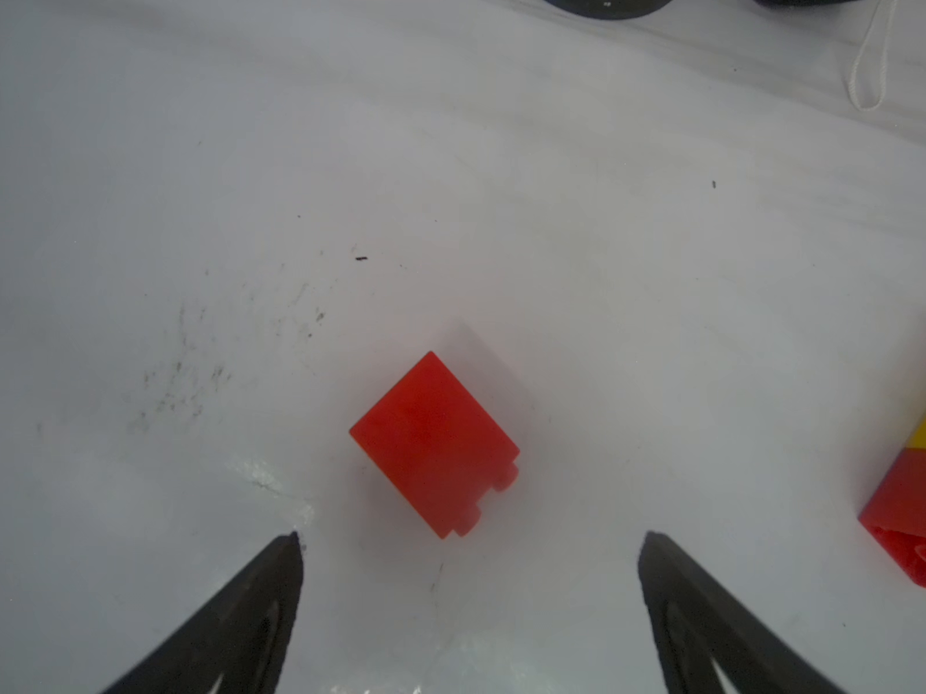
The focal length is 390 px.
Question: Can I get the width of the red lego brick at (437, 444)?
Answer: roughly 1.5 in

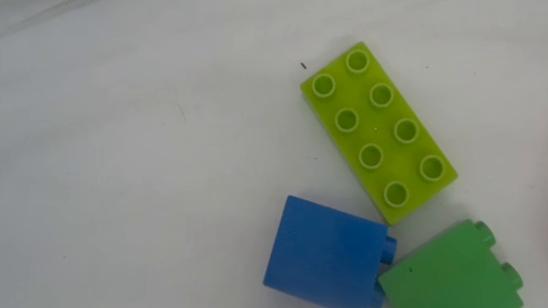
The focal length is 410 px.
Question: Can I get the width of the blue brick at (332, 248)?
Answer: roughly 1.5 in

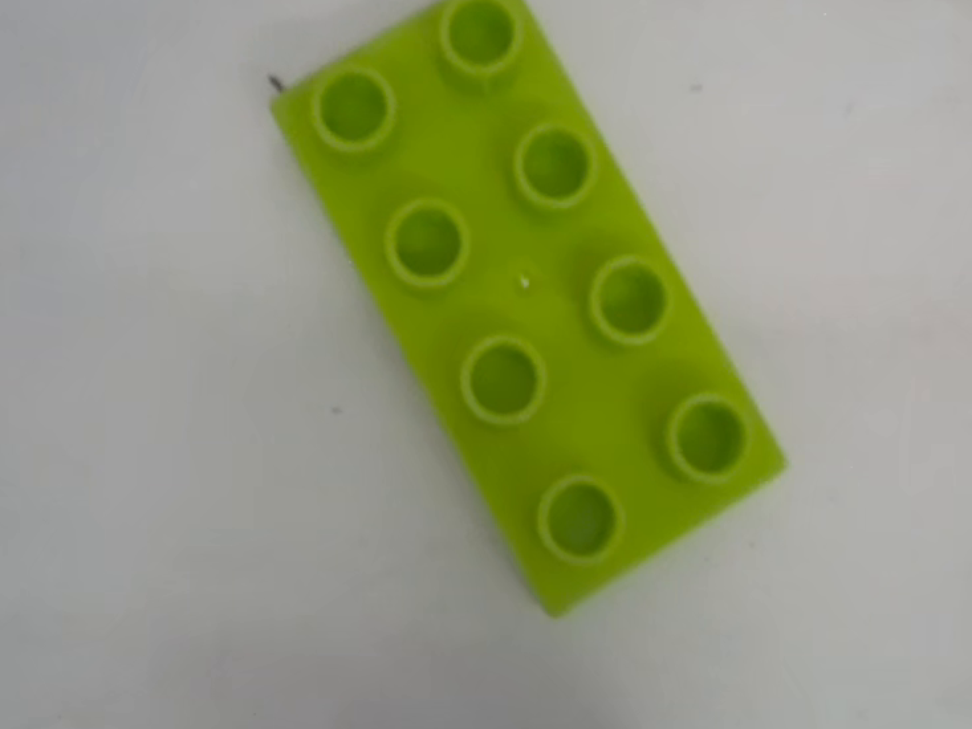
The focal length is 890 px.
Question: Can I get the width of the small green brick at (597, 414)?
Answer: roughly 1.2 in

